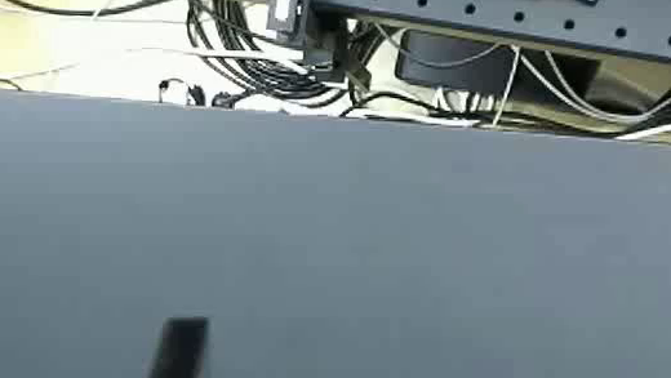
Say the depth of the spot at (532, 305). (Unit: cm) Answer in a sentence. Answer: From the viewpoint of this photo, the spot at (532, 305) is 59.8 cm away.
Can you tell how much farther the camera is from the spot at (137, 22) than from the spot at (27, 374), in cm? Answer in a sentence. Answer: How much farther the spot at (137, 22) is than the spot at (27, 374) from the camera: 91.4 cm.
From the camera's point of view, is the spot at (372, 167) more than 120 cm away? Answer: No
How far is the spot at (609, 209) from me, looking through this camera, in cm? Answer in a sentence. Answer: The photo places the spot at (609, 209) at a depth of 59.1 cm.
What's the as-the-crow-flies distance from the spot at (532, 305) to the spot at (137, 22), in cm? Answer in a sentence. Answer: Measured in 3D, the distance from the spot at (532, 305) to the spot at (137, 22) is 113.6 cm.
